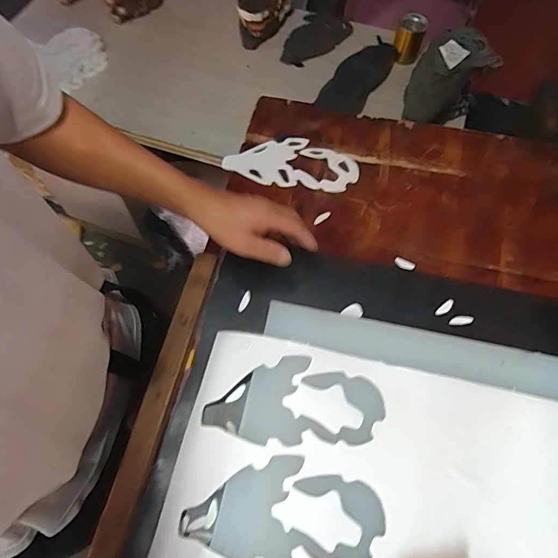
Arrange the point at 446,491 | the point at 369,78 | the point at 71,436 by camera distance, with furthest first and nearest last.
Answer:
the point at 369,78 > the point at 446,491 > the point at 71,436

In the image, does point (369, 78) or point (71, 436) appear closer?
point (71, 436)

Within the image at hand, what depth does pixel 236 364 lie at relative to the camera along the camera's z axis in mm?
548

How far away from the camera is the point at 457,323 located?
0.590m

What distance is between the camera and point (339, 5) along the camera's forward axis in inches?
60.63

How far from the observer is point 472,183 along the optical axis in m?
0.697

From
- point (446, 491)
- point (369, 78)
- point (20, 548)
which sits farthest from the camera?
point (369, 78)

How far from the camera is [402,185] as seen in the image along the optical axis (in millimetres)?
706

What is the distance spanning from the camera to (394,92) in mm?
1004

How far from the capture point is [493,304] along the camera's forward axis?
604mm

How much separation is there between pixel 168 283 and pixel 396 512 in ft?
4.136

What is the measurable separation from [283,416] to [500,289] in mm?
376

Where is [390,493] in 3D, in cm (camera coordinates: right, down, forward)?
(12.5, 24.0, 47.1)

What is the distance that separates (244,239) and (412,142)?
418 mm

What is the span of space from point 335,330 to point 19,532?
43.7 centimetres

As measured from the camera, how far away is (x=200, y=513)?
19.36 inches

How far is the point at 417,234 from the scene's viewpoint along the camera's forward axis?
0.651m

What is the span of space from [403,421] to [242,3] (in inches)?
42.36

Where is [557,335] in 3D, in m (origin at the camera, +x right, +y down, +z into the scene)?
(0.392, 0.079, 0.575)

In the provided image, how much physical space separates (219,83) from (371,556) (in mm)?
984

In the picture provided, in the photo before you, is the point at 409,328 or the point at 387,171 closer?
the point at 409,328

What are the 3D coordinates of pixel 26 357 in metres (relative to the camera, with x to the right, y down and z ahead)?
(-0.189, 0.059, 0.321)

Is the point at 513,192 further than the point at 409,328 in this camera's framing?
Yes
